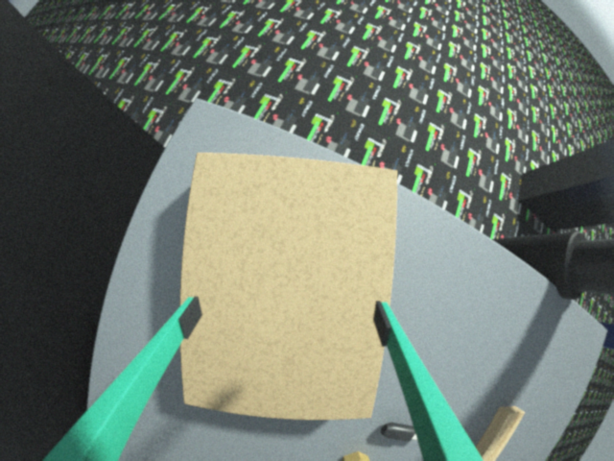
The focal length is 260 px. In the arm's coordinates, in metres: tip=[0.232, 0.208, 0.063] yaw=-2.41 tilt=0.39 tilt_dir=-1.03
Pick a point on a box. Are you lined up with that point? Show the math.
Box: pixel (286, 284)
Spot straight below the gripper: (286, 290)
Gap right in the picture: about -0.001 m
Gap up in the picture: about 0.003 m
Picture right, in the arm's axes = (cos(yaw), sin(yaw)) = (cos(-2.41), sin(-2.41)) = (-0.744, -0.668)
Picture up, in the arm's axes = (-sin(yaw), cos(yaw)) = (0.668, -0.744)
Move = gap right * picture right + gap up * picture up = -0.001 * (-0.744, -0.668) + 0.003 * (0.668, -0.744) = (0.003, -0.002) m
Goal = tip + move = (0.232, 0.208) + (0.003, -0.002) = (0.235, 0.206) m
Distance to move = sqrt(0.003^2 + (-0.002)^2) = 0.004 m
Lined up (within 0.02 m)? 0.004 < 0.02, so yes
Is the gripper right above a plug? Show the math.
Plug: pixel (398, 431)
Spot straight below the gripper: (286, 290)
Gap right in the picture: about 0.098 m
Gap up in the picture: about -0.143 m
Picture right, in the arm's axes = (cos(yaw), sin(yaw)) = (cos(-2.41), sin(-2.41)) = (-0.744, -0.668)
Picture up, in the arm's axes = (-sin(yaw), cos(yaw)) = (0.668, -0.744)
Move = gap right * picture right + gap up * picture up = 0.098 * (-0.744, -0.668) + (-0.143) * (0.668, -0.744) = (-0.168, 0.041) m
Goal = tip + move = (0.232, 0.208) + (-0.168, 0.041) = (0.064, 0.249) m
Distance to move = sqrt((-0.168)^2 + 0.041^2) = 0.173 m
Lined up (within 0.02 m)? 0.173 >= 0.02, so no
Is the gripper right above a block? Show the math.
Block: pixel (499, 432)
Spot straight below the gripper: (286, 290)
Gap right in the picture: about 0.237 m
Gap up in the picture: about -0.193 m
Picture right, in the arm's axes = (cos(yaw), sin(yaw)) = (cos(-2.41), sin(-2.41)) = (-0.744, -0.668)
Picture up, in the arm's axes = (-sin(yaw), cos(yaw)) = (0.668, -0.744)
Move = gap right * picture right + gap up * picture up = 0.237 * (-0.744, -0.668) + (-0.193) * (0.668, -0.744) = (-0.305, -0.015) m
Goal = tip + move = (0.232, 0.208) + (-0.305, -0.015) = (-0.073, 0.193) m
Distance to move = sqrt((-0.305)^2 + (-0.015)^2) = 0.305 m
Lined up (within 0.02 m)? 0.305 >= 0.02, so no
